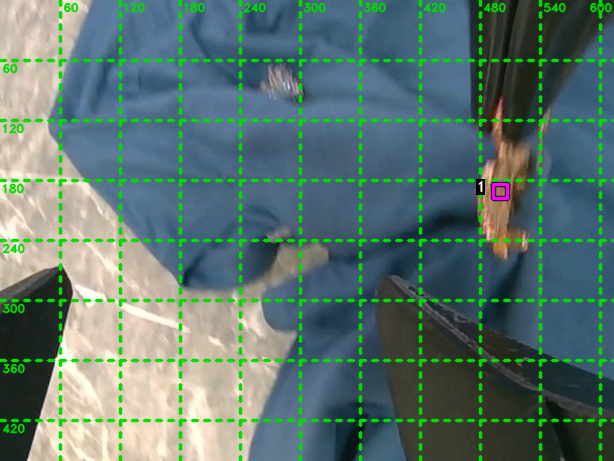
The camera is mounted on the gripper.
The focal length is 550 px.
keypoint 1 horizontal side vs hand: right
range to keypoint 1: 14.9 cm
